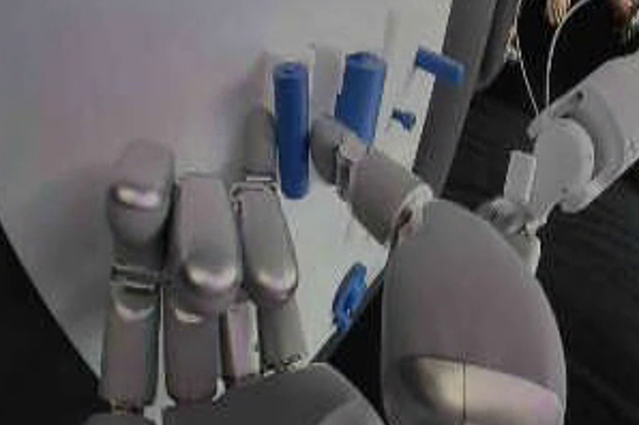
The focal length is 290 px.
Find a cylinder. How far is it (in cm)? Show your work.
Location: (359, 99)
Endpoints: (340, 92), (380, 100)
Size in pixels = sqrt((380 - 340)^2 + (100 - 92)^2) = 41 px
Physical size ≈ 2.2 cm
Depth = focal length * physical size / size in pixels = 290 * 2.2 / 41 = 15.6 cm
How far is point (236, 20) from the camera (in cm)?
10.4
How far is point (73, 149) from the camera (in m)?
0.076
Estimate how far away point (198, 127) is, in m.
0.111
